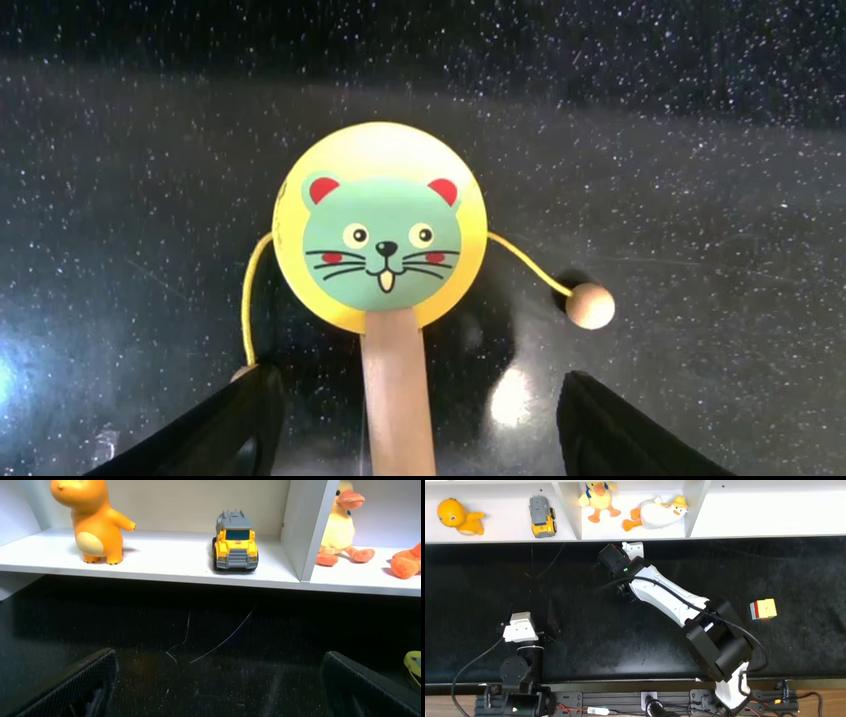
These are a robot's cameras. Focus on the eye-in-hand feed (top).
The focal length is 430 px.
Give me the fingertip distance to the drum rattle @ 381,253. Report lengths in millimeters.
32
